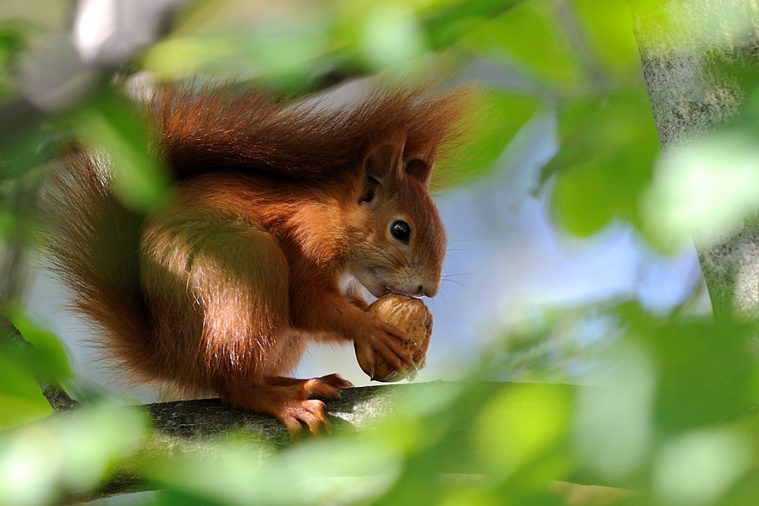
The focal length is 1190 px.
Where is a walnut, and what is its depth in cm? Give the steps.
Pixel: (408, 325)
Opposite edges: (397, 380), (406, 296)
Size in the image = √((406 − 397)² + (380 − 296)²) = 84 px
True size ≈ 3.8 cm
Depth = focal length × true size / size in the image = 1190 × 3.8 / 84 = 53.8 cm
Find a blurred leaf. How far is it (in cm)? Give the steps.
Pixel: (603, 161)
Opposite edges: (579, 235), (623, 92)
Size in the image = √((623 − 579)² + (235 − 92)²) = 150 px
True size ≈ 6.4 cm
Depth = focal length × true size / size in the image = 1190 × 6.4 / 150 = 50.8 cm
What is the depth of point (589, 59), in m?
0.508
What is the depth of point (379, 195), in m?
0.586
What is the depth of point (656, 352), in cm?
25.9
